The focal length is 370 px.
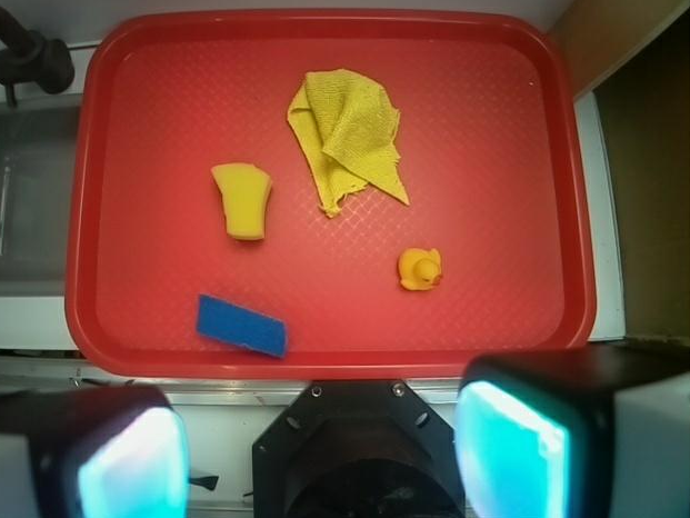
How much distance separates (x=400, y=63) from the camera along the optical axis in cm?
31.2

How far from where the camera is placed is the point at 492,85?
317 millimetres

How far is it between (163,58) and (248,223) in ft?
0.57

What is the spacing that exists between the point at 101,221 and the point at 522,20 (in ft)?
1.31

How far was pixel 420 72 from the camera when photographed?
1.027ft

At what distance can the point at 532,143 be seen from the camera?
314 mm

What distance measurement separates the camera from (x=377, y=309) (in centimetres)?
28.8

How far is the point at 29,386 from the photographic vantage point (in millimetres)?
264

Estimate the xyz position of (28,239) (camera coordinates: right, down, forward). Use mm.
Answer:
(-264, -17, 277)

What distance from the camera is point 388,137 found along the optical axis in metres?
0.29

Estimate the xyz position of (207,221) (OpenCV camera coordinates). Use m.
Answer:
(-0.109, -0.030, 0.285)

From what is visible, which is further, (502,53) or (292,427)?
(502,53)

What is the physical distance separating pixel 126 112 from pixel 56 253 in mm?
131

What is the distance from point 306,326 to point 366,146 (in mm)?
147

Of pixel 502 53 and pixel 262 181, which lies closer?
pixel 262 181

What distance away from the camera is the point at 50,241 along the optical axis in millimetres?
278

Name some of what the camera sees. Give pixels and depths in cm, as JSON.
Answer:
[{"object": "red tray", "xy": [108, 189], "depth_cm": 28.3}, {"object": "crumpled yellow cloth", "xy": [348, 133], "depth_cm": 27.0}, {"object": "yellow duck", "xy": [419, 270], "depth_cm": 26.9}]
